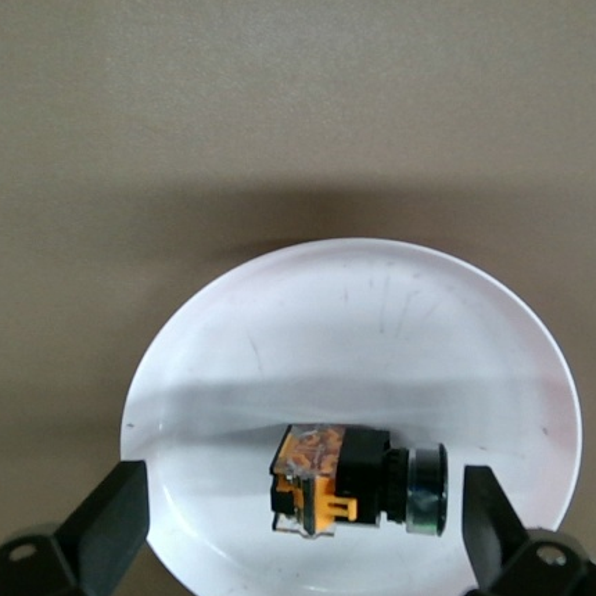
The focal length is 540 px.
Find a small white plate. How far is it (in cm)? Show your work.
Location: (367, 331)
Endpoints: (122, 425), (580, 425)
Size in pixels = 580 - 122 = 458 px
Real size: about 18.1 cm
Depth = focal length * real size / size in pixels = 540 * 18.1 / 458 = 21.3 cm
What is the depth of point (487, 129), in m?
0.202
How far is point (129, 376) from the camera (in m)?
0.223
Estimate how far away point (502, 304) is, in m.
0.205
